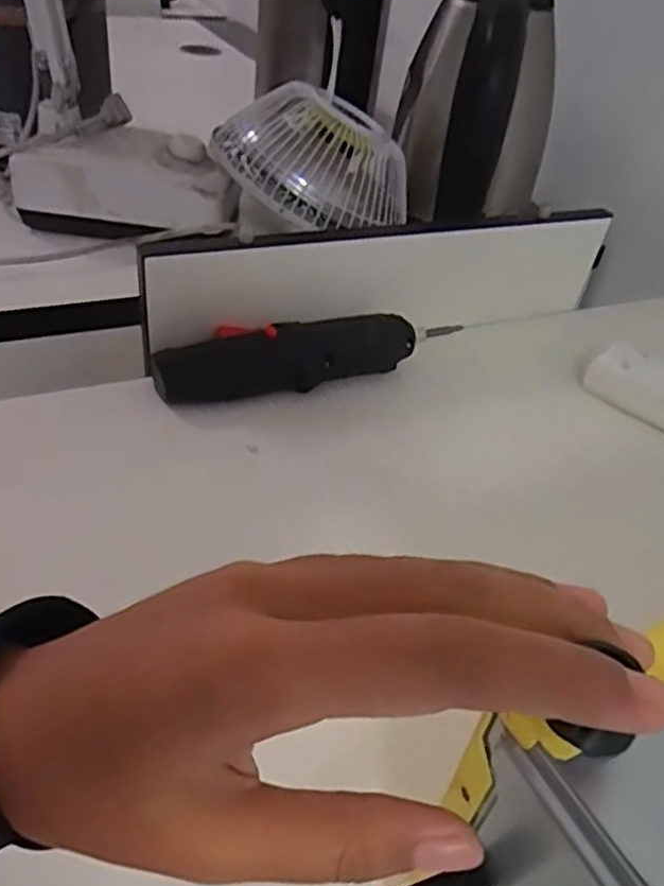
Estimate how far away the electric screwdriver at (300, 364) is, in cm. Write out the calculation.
Opposite edges: (151, 372), (416, 343)
Physical span parallel to the image plane: about 19.5 cm
Span in the image = sqrt((416 - 151)^2 + (372 - 343)^2) = 267 px
Focal length: about 680 px
Depth = focal length * physical span / span in the image = 680 * 19.5 / 267 = 49.7 cm
